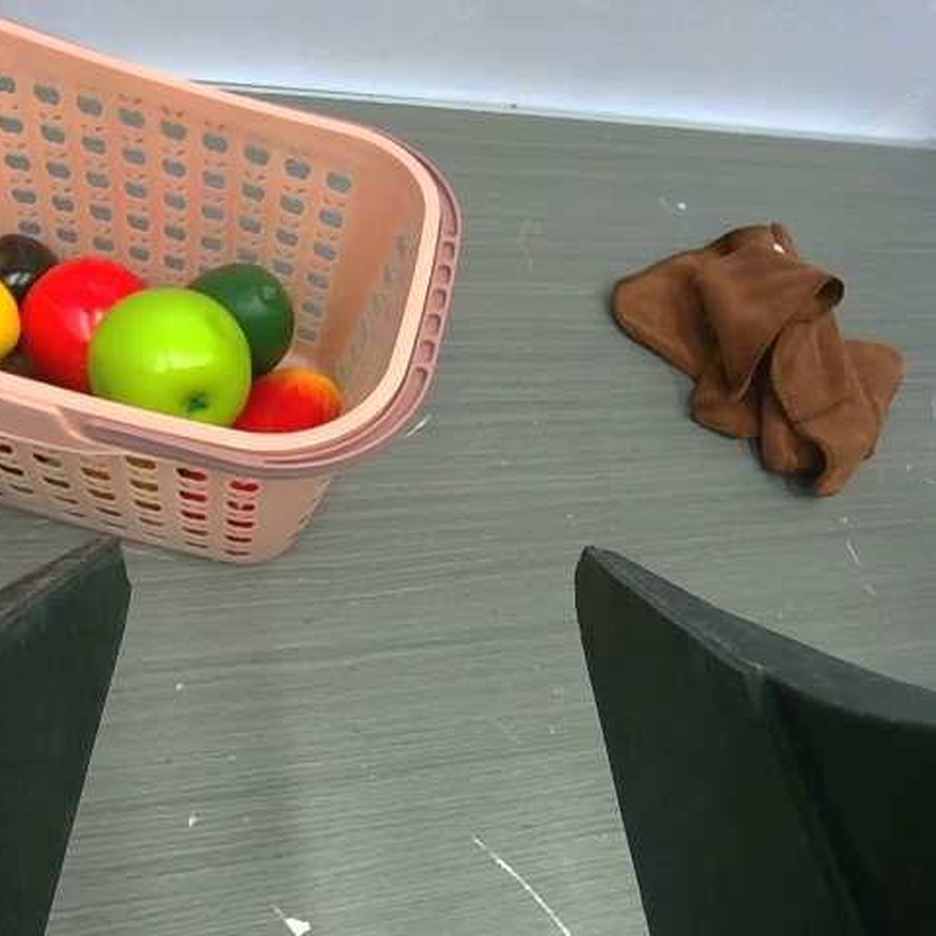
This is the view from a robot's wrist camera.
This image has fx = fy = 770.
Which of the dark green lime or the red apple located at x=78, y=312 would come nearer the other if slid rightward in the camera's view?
the red apple
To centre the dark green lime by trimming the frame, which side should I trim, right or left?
right
